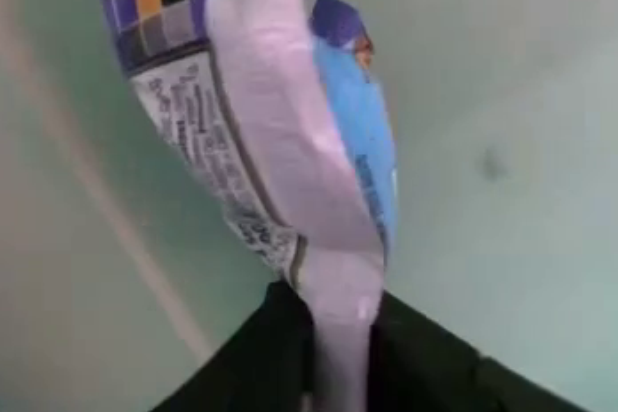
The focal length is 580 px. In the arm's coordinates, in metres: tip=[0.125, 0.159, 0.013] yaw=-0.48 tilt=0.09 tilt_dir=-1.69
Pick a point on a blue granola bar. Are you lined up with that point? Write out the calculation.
Blue granola bar: at (270, 116)
Going straight down, the gripper lands at: (328, 307)
Gap right in the picture ≈ -0.012 m
Gap up in the picture ≈ 0.040 m
Picture right, in the arm's axes = (cos(yaw), sin(yaw)) = (cos(-0.48), sin(-0.48)) = (0.887, -0.462)
Picture up, in the arm's axes = (-sin(yaw), cos(yaw)) = (0.462, 0.887)
Move = gap right × picture right + gap up × picture up = -0.012 × (0.887, -0.462) + 0.040 × (0.462, 0.887) = (0.008, 0.041) m
Goal = tip + move = (0.125, 0.159) + (0.008, 0.041) = (0.133, 0.200) m
Distance to move = √(0.008² + 0.041²) = 0.042 m
Lined up (within 0.02 m)? 0.042 ≥ 0.02, so no
